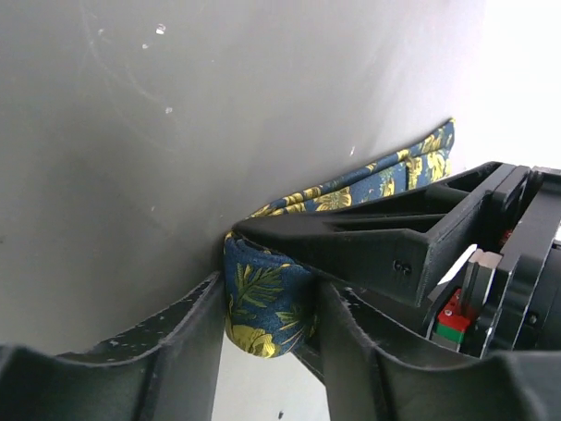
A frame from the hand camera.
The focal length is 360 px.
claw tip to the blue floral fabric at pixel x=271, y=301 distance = 2.1 centimetres
